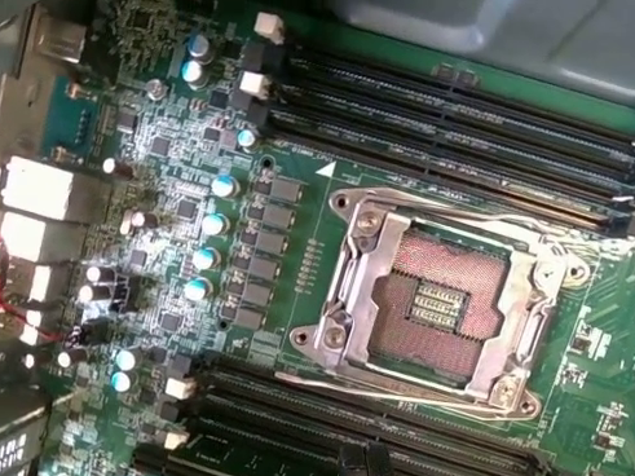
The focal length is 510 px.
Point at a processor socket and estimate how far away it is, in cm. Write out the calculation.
Location: (440, 303)
Opposite edges: (335, 272), (545, 330)
Apparent size = √((545 − 335)² + (330 − 272)²) = 218 px
Actual size ≈ 8.3 cm
Distance from the camera = focal length × actual size ÷ apparent size = 510 × 8.3 ÷ 218 = 19.4 cm
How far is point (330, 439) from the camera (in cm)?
20.7
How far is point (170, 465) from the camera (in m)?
0.20
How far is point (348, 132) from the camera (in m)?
0.19
